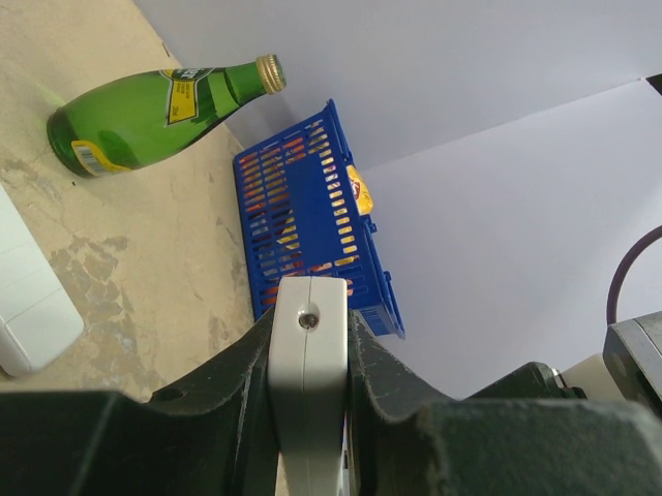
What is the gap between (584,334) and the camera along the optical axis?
2.445ft

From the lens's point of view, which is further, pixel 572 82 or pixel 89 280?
pixel 572 82

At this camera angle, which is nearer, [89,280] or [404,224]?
[89,280]

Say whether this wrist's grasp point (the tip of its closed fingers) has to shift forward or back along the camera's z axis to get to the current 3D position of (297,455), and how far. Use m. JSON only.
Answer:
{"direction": "back", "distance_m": 0.023}

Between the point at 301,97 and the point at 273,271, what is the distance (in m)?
0.337

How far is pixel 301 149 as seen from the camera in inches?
27.08

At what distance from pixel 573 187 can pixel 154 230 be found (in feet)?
2.710

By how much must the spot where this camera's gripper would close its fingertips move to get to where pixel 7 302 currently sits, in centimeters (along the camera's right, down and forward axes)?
(-17.5, 0.4, 7.3)

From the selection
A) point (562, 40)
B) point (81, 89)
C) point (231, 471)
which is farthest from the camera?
point (562, 40)

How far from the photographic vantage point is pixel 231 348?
101 mm

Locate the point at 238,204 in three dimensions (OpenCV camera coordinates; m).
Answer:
(-0.172, -0.082, 0.698)

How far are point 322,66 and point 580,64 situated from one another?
1.790ft

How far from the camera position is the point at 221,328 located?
1.646 ft

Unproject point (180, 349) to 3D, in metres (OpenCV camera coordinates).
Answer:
(-0.157, 0.099, 0.401)

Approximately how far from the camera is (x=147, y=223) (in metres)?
0.410

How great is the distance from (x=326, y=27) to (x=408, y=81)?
0.208 meters

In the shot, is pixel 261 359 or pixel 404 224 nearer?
pixel 261 359

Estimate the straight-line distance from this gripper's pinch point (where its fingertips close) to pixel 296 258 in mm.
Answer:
478

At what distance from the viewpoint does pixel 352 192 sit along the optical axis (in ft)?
2.044

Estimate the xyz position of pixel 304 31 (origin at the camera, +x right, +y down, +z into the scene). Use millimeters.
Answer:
(-51, -341, 621)

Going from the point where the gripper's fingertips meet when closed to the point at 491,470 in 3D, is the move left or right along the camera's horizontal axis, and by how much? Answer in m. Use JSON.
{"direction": "right", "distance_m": 0.020}

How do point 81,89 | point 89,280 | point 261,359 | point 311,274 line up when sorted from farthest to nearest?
point 311,274 > point 81,89 > point 89,280 > point 261,359

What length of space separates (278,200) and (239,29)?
26.3 centimetres

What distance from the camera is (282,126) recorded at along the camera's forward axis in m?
0.803

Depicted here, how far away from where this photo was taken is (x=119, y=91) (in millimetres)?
299

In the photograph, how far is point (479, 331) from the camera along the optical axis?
31.31 inches

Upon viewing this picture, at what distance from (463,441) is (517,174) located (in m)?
0.970
